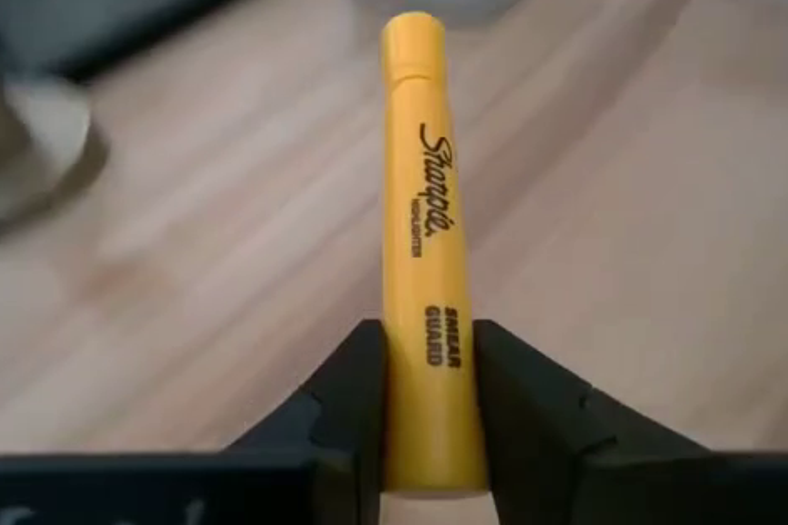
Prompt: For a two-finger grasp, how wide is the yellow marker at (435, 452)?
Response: 0.016 metres

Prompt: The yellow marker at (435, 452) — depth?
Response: 0.084 metres

